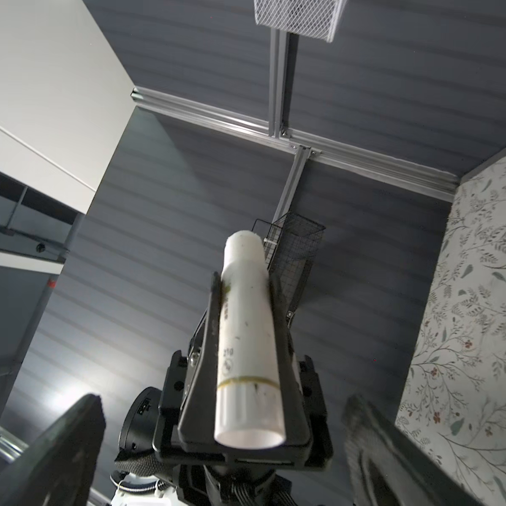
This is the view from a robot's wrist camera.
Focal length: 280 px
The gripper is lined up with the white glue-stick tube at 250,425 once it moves 1.0 cm right and 0.3 cm down.
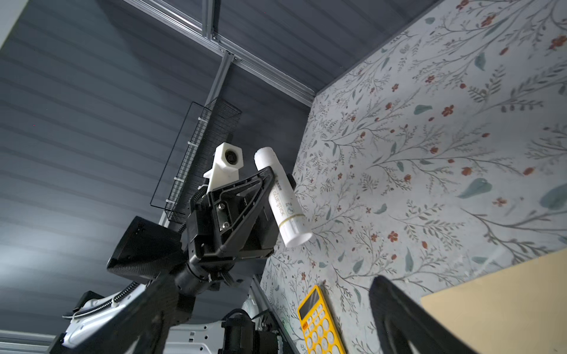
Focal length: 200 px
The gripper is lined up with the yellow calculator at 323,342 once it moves 9.3 cm right and 32.7 cm down.
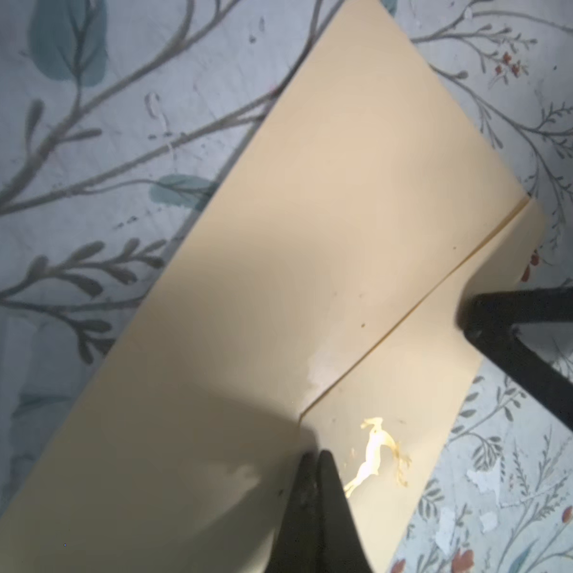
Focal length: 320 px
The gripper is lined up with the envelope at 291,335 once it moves 0.6 cm left and 3.4 cm up.
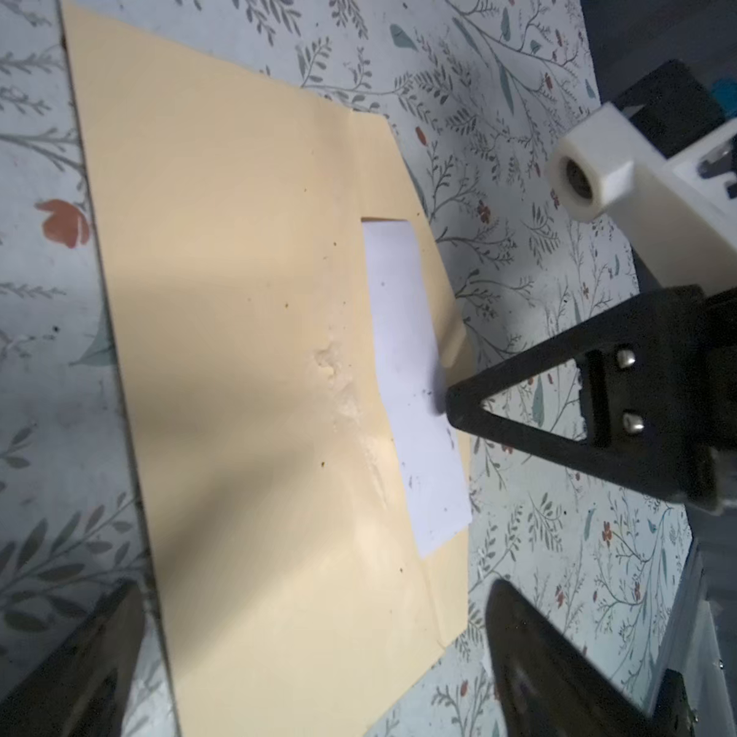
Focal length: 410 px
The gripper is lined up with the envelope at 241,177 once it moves 2.2 cm left and 7.9 cm up.
